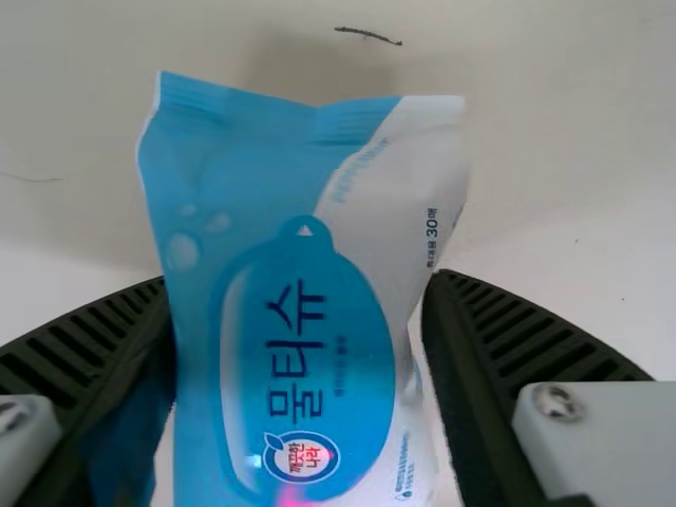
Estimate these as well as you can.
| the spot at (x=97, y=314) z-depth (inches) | 3.8 |
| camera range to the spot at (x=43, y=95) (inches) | 5.0 |
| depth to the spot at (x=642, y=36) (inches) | 5.6 |
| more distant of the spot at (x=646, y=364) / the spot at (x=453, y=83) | spot at (x=646, y=364) |
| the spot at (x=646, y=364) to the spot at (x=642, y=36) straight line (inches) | 5.2 |
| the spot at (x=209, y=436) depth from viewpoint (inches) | 3.8 |
